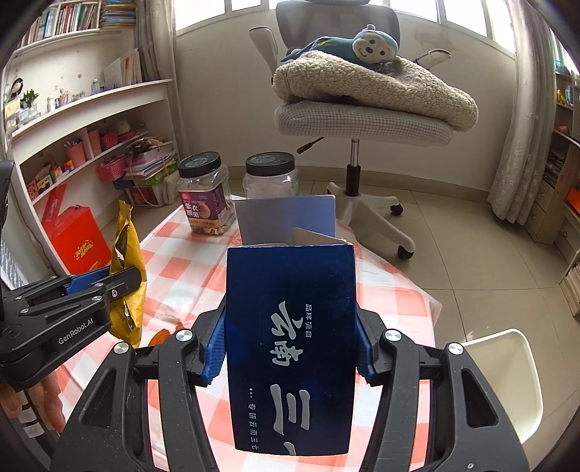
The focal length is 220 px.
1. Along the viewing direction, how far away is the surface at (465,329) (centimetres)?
That's 49.3 cm.
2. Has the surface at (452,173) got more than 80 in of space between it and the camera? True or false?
false
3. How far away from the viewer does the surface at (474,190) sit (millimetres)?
Somewhere near 1047 mm.
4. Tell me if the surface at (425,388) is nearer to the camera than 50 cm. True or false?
true
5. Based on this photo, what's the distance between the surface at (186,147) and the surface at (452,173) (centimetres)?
Close to 165.8 cm.
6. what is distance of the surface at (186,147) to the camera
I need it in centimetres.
Approximately 121.4 cm.
